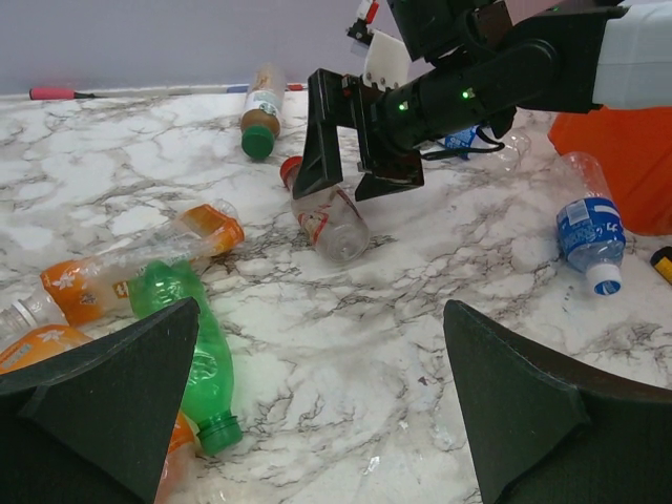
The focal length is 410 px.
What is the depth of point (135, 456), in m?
0.10
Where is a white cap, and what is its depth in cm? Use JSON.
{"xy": [605, 280], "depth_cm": 43.0}
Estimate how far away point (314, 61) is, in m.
0.66
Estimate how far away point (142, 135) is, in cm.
54.4
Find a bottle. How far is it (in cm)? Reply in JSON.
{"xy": [164, 284], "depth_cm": 33.9}
